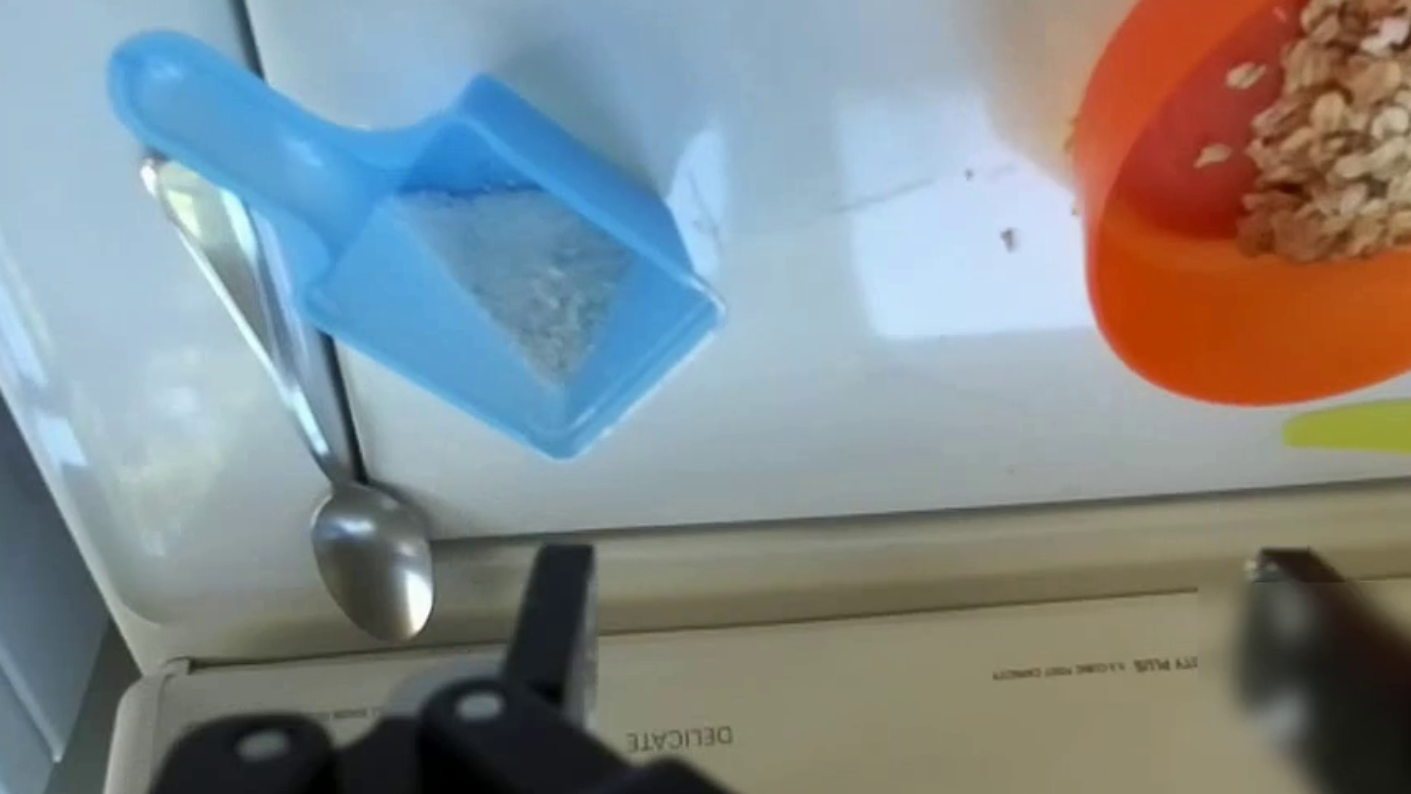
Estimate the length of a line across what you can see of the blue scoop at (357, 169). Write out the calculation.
Physical span ≈ 12.1 cm
Opposite edges: (164, 31), (659, 385)
Span in pixels = √((659 − 164)² + (385 − 31)²) = 609 px
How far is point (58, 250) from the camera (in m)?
0.292
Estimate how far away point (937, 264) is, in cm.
31.5
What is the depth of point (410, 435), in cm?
34.4
